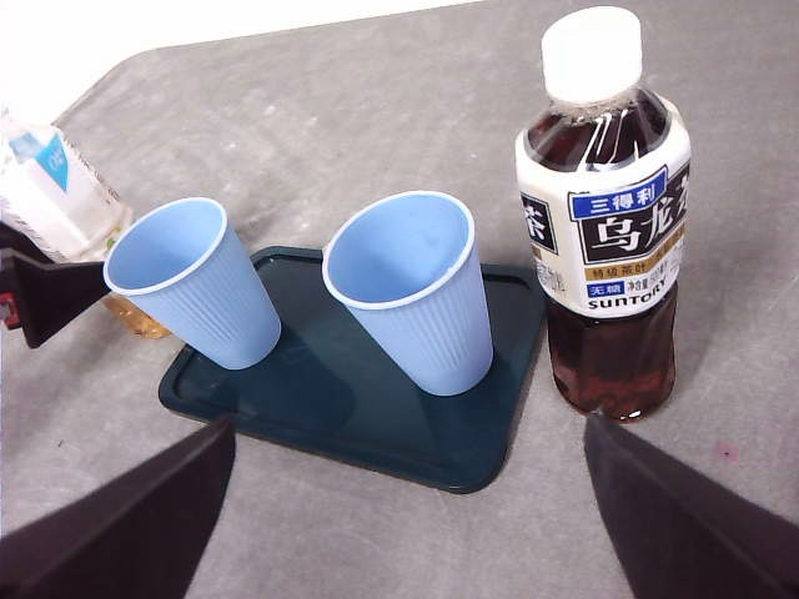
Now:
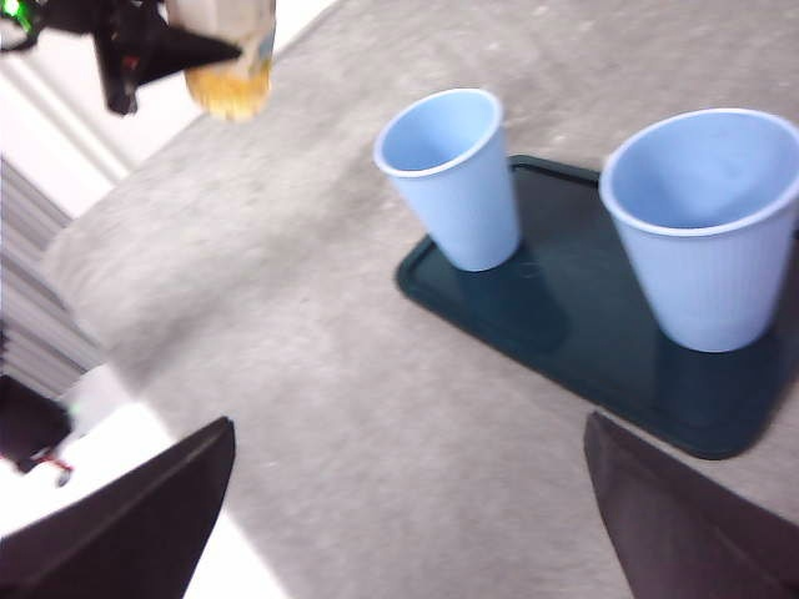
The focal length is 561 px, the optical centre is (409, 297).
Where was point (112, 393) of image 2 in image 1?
out of view
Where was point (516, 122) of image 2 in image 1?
[262, 216]
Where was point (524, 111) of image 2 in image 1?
[269, 204]
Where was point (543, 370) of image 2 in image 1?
[322, 451]
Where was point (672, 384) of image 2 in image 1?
[432, 433]
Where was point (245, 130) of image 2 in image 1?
out of view
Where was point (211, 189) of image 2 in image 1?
out of view
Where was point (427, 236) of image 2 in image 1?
[186, 345]
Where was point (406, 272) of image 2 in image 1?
[170, 387]
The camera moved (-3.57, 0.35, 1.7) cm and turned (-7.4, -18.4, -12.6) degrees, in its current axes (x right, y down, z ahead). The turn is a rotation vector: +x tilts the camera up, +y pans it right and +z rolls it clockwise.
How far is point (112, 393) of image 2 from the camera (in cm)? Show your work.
Same point in image 1: out of view, so can't triangulate
Depth by eye ≈ 49.9 cm
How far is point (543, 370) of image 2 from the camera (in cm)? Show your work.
Same point in image 1: (322, 451)
Lens distortion: small
With the camera's turn undone = (322, 451) rotated by (7.4, 18.4, 12.6) degrees = (480, 372)
Disparity in x = 480 - 543 = -63 px
Pixels from centre = 480 - 409 = 71 px
Depth = (focal length × move right - pixels from centre × move ahead) / disparity = (561 × (-3.57) - 71 × 1.7) / (-63) = (-2002.77 - 120.7) / (-63) = -2123.47 / (-63) = 33.7 cm
